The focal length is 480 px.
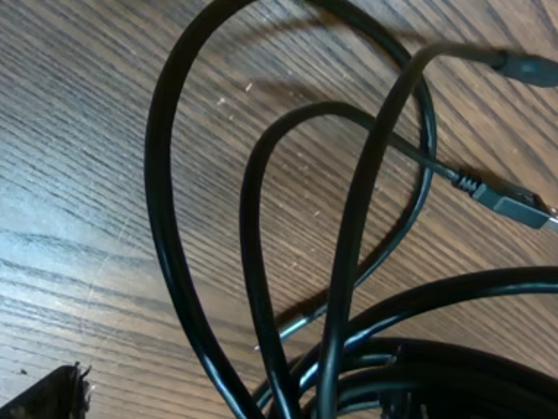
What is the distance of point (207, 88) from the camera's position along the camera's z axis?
163 millimetres

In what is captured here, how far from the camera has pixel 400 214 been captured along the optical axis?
0.20 meters

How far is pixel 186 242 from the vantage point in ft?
0.63

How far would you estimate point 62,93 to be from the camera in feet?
0.50

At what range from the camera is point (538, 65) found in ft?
0.59

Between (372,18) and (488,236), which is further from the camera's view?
(488,236)

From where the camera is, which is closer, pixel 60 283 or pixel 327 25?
pixel 327 25

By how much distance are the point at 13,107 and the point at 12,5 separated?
3.2cm

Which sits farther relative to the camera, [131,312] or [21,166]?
[131,312]

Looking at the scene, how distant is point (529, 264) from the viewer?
9.42 inches

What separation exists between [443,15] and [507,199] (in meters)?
0.08

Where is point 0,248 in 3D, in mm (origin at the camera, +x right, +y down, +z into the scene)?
(-109, 15, 177)

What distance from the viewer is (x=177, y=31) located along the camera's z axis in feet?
0.50

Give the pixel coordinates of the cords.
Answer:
(355, 252)

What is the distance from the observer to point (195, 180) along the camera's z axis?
17.9 cm

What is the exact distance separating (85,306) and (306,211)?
10.3 cm

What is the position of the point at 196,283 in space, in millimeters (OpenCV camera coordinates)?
(-36, 32, 204)
